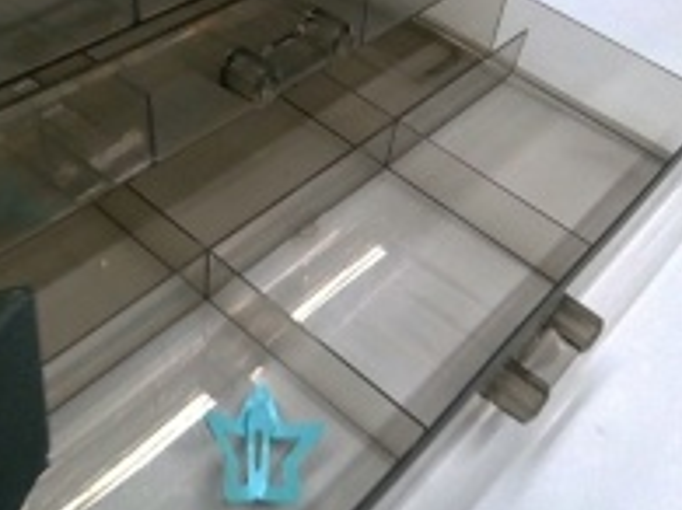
1. Based on this photo, what's the distance between the spot at [386, 462] and the spot at [225, 22], in inches? Number only.
3.9
2. What is the depth value of the spot at [592, 26], in inches? Number only.
11.9
3. Let me know the depth of the spot at [29, 33]. (Unit: inches) Number only.
4.8
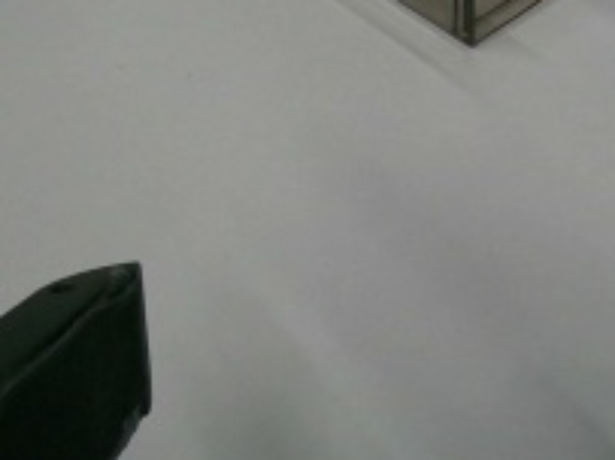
4. Based on this photo, what's the distance between the spot at [443, 146] and the spot at [322, 328], in inches? Number only.
2.3
5. What is the depth value of the spot at [380, 301], in inches? Number only.
5.5
6. Let me know the depth of the spot at [443, 146]. (Unit: inches) Number only.
6.5
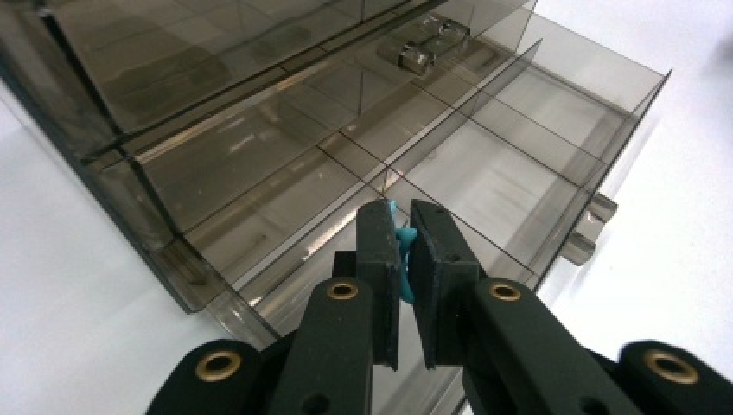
7. Based on this photo, what's the distance between the spot at [580, 114] and the spot at [638, 170], in inches? Number only.
1.7
8. What is the depth value of the spot at [638, 170], in inches? Number only.
7.3
9. Let me know the depth of the spot at [573, 331]. (Unit: inches) Number only.
5.2
